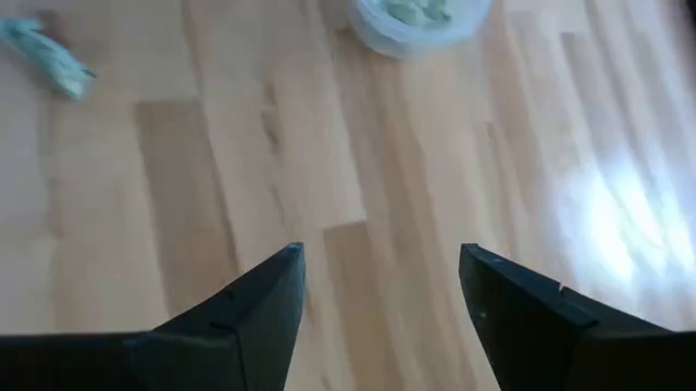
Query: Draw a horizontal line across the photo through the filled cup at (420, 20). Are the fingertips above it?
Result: No.
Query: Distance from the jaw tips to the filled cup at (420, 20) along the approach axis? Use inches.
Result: I'd say 6.3 inches.
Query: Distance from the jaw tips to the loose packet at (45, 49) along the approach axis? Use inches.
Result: I'd say 4.8 inches.
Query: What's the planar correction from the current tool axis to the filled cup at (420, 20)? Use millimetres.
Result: Shift 35 millimetres right and 83 millimetres up.
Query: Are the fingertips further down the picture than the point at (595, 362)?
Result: No.
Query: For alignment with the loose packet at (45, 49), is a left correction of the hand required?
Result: Yes
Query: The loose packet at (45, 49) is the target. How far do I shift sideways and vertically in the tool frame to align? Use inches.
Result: It's 7.4 inches left and 2.5 inches up.
